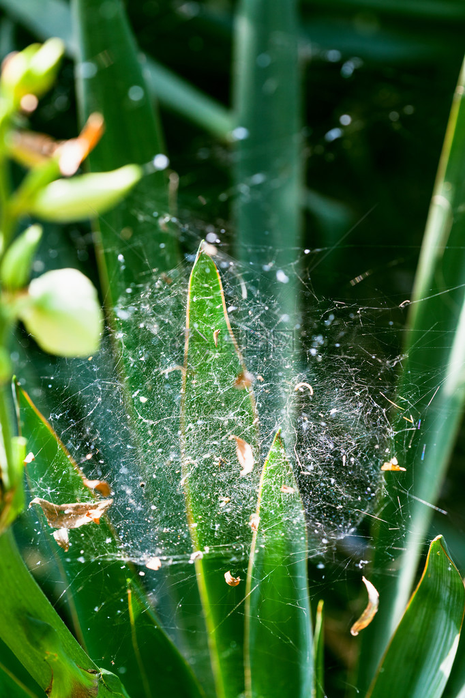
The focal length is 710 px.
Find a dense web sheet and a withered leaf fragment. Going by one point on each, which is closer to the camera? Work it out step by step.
Dense web sheet: pixel (289, 395), depth ≈ 29.1 cm
Withered leaf fragment: pixel (72, 512), depth ≈ 25.1 cm
Comparison: 25.1 < 29.1
Closer to the camera: withered leaf fragment
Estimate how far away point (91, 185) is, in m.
0.157
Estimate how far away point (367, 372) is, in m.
0.292
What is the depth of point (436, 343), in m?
0.331
